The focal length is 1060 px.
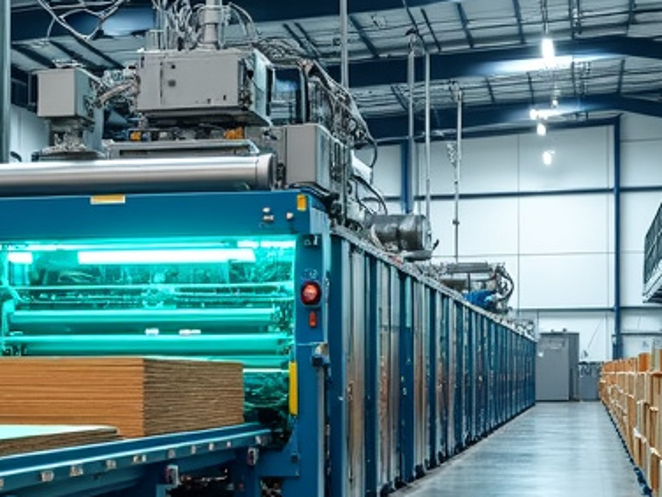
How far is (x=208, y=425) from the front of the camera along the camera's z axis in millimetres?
6215

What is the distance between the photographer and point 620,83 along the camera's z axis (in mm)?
29790

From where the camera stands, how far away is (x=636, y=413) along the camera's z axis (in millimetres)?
11622

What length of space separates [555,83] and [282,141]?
2271 cm

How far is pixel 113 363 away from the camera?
5.32 metres

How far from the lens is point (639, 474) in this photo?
37.8 ft

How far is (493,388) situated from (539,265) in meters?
12.8

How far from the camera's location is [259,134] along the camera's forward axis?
25.1 ft

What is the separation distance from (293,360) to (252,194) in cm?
108

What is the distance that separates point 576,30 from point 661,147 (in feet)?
32.3

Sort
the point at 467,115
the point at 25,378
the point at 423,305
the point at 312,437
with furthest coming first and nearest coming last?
the point at 467,115 → the point at 423,305 → the point at 312,437 → the point at 25,378

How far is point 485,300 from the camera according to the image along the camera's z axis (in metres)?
23.9

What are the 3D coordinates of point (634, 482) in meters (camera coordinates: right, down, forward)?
(3.37, 2.58, 11.41)

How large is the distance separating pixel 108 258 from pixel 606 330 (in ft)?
90.9

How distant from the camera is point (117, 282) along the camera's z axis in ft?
25.0

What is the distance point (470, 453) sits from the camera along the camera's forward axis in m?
15.5

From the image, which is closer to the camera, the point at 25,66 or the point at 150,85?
the point at 150,85

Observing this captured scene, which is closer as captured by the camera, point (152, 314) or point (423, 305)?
point (152, 314)

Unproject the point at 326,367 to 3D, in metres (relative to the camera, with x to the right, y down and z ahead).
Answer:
(-0.02, 0.78, 6.94)

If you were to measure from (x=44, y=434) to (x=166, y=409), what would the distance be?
3.56 feet

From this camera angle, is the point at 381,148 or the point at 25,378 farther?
the point at 381,148

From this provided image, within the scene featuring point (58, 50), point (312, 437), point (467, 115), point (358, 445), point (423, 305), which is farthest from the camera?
point (467, 115)

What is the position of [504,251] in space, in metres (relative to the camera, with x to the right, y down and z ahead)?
(5.52, 0.10, 33.44)
